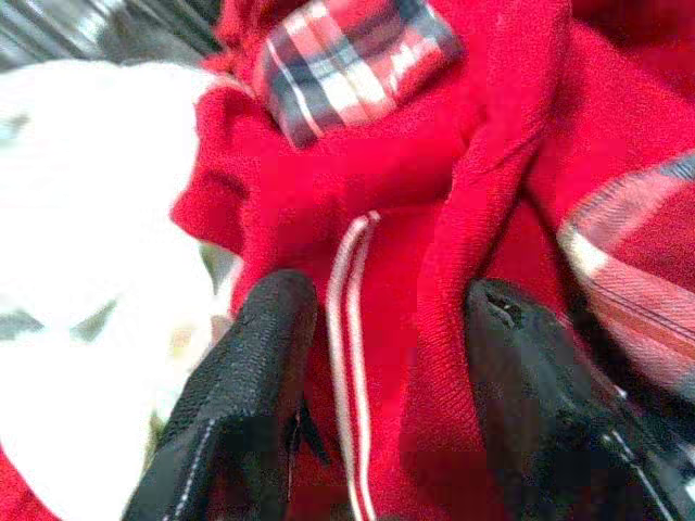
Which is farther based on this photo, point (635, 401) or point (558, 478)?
point (635, 401)

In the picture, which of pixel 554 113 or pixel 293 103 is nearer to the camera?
pixel 554 113

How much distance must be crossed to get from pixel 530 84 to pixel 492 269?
45 millimetres

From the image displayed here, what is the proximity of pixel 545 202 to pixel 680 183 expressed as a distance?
2.6cm

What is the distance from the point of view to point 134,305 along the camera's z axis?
17.8cm

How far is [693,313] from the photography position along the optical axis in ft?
0.25

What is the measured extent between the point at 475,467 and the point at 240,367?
0.175 feet

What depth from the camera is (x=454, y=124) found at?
0.408 feet

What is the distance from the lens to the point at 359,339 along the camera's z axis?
0.11 metres

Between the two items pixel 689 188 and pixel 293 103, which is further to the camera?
pixel 293 103

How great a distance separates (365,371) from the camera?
10.7 cm

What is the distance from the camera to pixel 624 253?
85 mm

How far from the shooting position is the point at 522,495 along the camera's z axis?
0.07 metres

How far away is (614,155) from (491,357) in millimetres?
55

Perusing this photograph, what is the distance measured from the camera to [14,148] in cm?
20.2

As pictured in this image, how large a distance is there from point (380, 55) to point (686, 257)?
0.12m

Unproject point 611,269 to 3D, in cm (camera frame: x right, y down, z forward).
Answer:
(5.2, 0.2, 8.6)

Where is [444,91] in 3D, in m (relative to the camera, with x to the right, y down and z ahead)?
(0.031, -0.055, 0.141)

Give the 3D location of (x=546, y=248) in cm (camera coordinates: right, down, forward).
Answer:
(4.8, -0.3, 10.6)

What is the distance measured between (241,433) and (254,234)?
0.06 m

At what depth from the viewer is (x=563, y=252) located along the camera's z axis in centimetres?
9.9

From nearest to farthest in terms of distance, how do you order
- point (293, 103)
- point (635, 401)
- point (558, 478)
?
point (558, 478) → point (635, 401) → point (293, 103)

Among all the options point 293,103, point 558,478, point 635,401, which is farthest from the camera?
point 293,103
